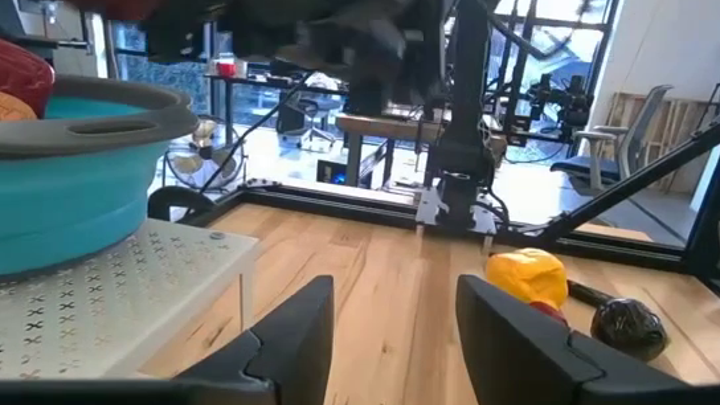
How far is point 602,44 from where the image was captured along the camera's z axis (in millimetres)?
3531

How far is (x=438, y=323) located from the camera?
17.50 inches

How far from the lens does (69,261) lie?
21.0 centimetres

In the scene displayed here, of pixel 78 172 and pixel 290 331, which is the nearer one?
pixel 290 331

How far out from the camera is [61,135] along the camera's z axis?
0.500 feet

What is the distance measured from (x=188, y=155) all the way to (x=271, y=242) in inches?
113.78

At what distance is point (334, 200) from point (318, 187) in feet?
0.27

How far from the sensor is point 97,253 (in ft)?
0.75

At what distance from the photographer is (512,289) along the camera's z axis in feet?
1.48

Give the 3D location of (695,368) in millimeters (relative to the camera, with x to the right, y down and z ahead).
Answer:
(331, 164, 409)

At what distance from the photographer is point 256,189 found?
0.77m

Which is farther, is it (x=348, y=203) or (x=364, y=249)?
(x=348, y=203)

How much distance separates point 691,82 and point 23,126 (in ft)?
15.14

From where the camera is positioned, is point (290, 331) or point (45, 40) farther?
point (45, 40)

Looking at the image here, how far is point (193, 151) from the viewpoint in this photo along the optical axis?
322.7 cm

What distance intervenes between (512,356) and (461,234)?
624 millimetres

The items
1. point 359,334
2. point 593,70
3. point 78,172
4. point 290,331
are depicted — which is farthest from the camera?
point 593,70

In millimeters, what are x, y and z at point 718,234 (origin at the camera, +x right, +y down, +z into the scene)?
(508, 46, 597)

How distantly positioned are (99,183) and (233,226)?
0.45m

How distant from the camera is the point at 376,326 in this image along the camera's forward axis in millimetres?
431

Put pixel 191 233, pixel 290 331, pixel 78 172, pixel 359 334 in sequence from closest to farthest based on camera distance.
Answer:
pixel 290 331 < pixel 78 172 < pixel 191 233 < pixel 359 334

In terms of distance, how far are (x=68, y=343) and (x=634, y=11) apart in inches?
174.65

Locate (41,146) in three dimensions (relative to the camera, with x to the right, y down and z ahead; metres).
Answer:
(-0.108, -0.019, 0.146)
